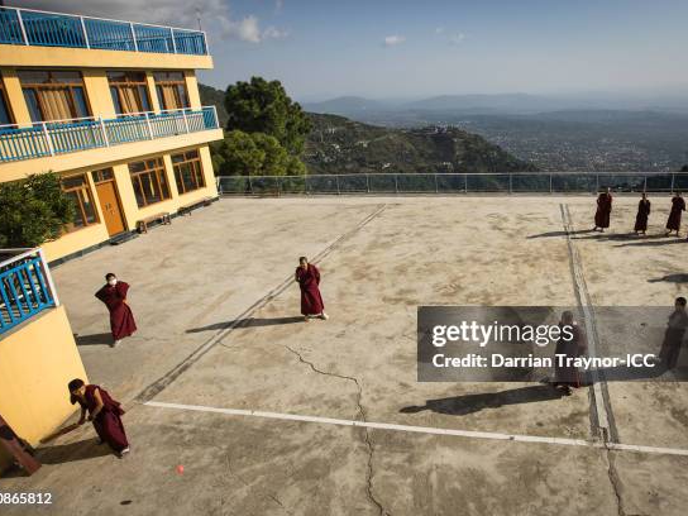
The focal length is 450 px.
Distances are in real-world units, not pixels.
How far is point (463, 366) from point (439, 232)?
8.66m

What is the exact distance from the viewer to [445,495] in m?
5.21

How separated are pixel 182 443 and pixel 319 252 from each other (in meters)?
8.75

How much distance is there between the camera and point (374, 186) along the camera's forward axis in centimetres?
2335

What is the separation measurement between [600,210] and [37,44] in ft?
61.7

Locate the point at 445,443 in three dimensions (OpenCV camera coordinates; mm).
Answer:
(1370, 2493, 6020)

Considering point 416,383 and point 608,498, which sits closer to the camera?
point 608,498

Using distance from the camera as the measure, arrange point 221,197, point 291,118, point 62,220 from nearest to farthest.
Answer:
point 62,220, point 221,197, point 291,118

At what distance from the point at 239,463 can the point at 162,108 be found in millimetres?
18580

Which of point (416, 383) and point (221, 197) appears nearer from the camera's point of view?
point (416, 383)

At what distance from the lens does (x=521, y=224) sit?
52.9ft

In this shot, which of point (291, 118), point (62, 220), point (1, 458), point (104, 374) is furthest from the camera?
point (291, 118)

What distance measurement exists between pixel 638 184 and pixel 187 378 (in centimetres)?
1993

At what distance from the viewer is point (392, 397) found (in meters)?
7.11

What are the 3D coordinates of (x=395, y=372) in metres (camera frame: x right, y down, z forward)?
(0.89, 1.99, 7.79)

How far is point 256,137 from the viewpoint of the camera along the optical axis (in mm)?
30864

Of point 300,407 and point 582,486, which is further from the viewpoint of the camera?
point 300,407

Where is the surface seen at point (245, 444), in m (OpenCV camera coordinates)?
(-1.38, 2.62, 6.31)

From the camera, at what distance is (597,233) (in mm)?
14524

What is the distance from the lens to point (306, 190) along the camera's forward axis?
24502 mm

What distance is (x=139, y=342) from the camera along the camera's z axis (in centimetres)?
961

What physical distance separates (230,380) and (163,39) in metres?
17.6

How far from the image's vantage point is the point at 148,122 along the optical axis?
18.3 meters
